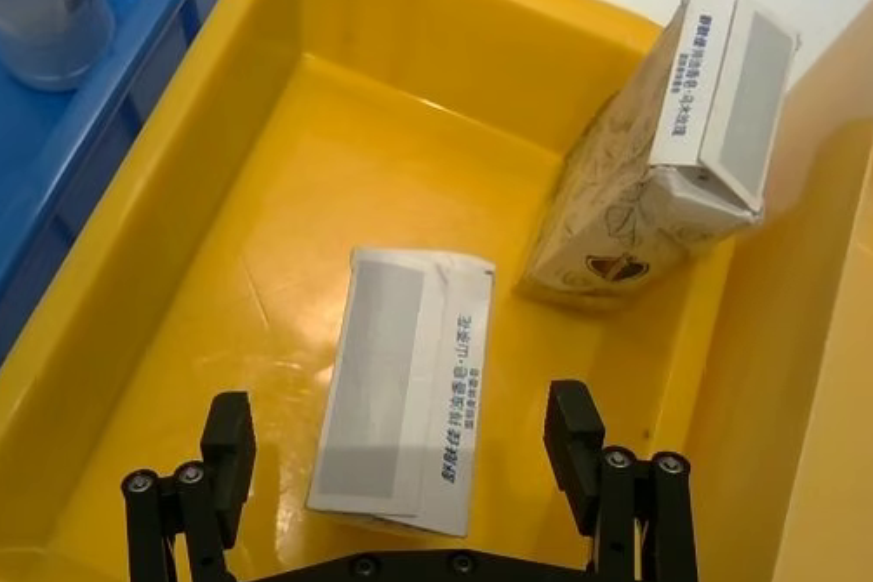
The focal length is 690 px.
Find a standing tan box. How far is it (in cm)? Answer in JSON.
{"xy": [618, 202], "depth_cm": 19.1}
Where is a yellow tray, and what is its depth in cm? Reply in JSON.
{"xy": [112, 360], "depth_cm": 21.7}
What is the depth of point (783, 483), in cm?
14.4
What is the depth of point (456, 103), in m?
0.273
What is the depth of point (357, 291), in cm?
15.1
